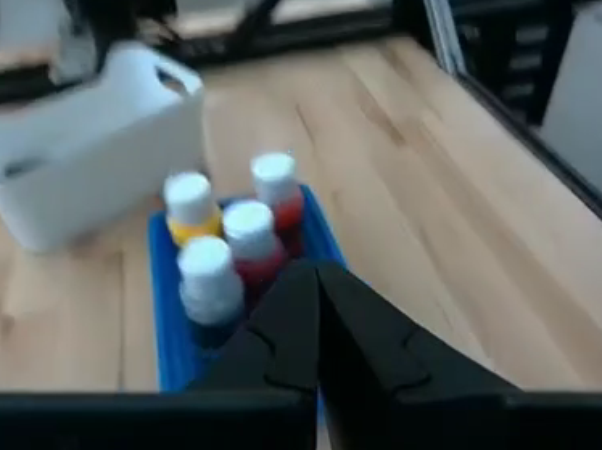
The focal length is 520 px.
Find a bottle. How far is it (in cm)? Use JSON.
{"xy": [192, 209], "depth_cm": 30.3}
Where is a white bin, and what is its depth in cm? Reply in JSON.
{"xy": [71, 158], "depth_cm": 38.3}
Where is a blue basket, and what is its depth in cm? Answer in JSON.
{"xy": [182, 364], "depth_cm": 28.1}
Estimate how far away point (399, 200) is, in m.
0.433
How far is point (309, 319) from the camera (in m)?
0.077
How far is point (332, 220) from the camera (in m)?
0.420
